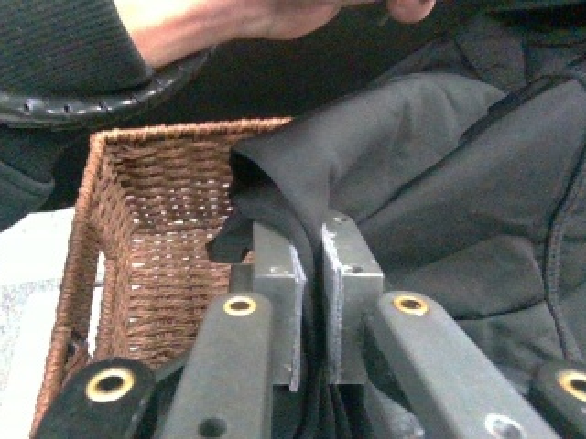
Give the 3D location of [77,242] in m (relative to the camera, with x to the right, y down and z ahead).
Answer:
(-0.127, 0.014, 0.226)

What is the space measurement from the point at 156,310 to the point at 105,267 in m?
0.07

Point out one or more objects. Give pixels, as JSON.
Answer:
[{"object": "garment", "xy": [445, 154]}]

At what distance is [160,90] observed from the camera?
0.524 feet

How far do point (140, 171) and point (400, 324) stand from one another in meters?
0.31

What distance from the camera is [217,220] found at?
389mm

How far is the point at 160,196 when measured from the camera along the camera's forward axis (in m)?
0.35

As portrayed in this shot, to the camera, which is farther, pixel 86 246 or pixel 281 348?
pixel 86 246

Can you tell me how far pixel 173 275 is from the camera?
0.35 metres

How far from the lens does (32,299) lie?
0.32 metres

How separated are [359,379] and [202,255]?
30.2cm

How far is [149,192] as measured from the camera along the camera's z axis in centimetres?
34.8

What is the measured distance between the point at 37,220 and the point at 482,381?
423 millimetres

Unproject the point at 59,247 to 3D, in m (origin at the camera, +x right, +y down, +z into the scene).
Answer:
(-0.219, 0.027, 0.357)

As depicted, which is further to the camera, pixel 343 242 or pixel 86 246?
pixel 86 246

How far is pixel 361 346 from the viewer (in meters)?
0.08

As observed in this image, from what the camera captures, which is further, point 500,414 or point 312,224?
point 312,224

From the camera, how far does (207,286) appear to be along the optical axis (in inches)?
13.45
